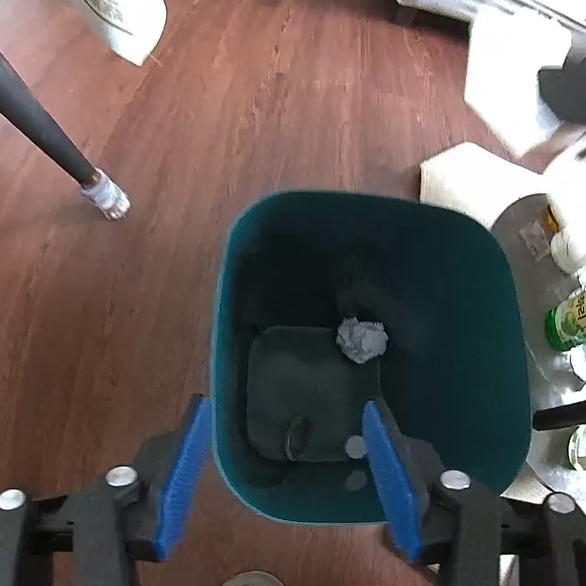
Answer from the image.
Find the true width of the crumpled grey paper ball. 0.067 m or so.
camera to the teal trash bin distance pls I'd say 0.303 m.
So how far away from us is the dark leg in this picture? Somewhere near 0.330 m.
